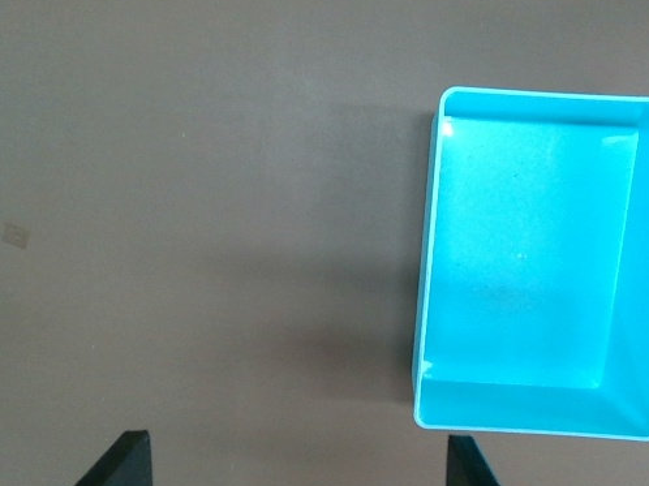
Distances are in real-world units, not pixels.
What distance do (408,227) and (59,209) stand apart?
0.392m

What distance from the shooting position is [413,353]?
563 mm

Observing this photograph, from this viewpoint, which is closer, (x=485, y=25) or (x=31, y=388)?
(x=485, y=25)

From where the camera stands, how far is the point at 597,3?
0.519m

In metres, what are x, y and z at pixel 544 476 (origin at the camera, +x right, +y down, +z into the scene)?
(0.264, 0.280, 0.584)

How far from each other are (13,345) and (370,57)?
0.528 metres

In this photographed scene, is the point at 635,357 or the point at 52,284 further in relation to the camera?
the point at 52,284

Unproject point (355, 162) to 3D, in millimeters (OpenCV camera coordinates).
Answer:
(34, -87, 551)

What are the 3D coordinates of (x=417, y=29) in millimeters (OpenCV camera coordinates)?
(98, -223, 532)

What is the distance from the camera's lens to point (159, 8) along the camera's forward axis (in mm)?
542

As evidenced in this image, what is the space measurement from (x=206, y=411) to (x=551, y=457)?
0.415 meters

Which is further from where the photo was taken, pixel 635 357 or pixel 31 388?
pixel 31 388

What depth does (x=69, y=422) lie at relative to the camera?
60.6 centimetres

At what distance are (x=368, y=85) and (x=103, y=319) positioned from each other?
40.0cm

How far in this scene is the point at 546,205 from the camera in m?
0.543

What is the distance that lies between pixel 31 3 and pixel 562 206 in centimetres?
60.8

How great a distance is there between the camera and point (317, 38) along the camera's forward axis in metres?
0.538

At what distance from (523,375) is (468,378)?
0.206 ft

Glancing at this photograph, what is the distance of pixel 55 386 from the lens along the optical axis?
60.1 centimetres

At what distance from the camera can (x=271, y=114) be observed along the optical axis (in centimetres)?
54.9

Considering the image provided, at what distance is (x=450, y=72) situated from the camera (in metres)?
0.535
